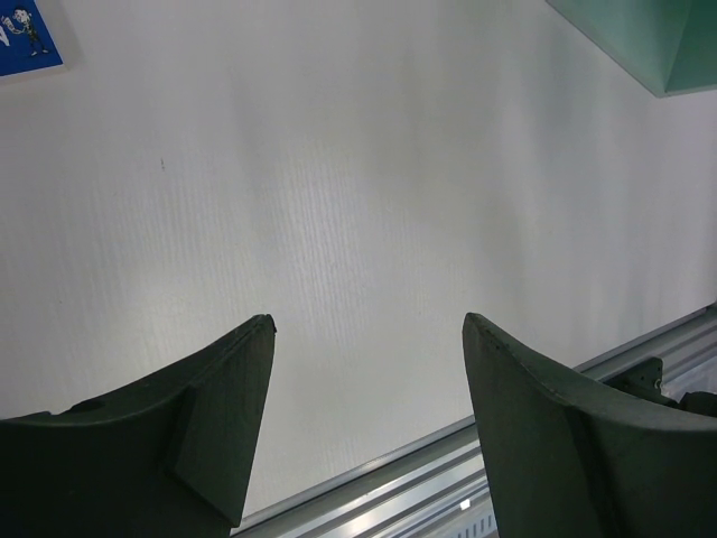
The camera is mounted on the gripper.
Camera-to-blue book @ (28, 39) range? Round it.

Roughly 21 centimeters from the viewpoint.

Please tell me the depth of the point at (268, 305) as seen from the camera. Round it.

32 centimeters or so.

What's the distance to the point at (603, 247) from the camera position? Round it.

I'd say 51 centimeters.

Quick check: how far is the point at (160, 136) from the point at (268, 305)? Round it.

They're about 13 centimeters apart.

